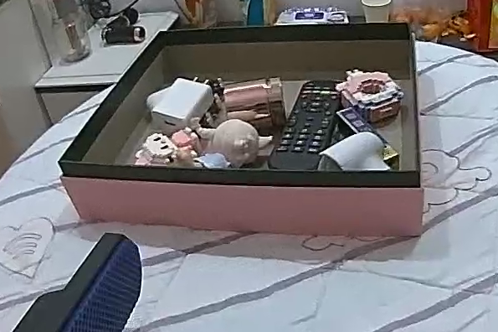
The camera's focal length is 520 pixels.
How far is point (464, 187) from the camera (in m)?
0.391
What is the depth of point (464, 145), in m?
0.434
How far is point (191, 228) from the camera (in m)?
0.383
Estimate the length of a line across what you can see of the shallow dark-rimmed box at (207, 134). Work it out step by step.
Physical size ≈ 30.3 cm
Opposite edges: (75, 139), (417, 128)
Apparent size = √((417 - 75)² + (139 - 128)²) = 342 px
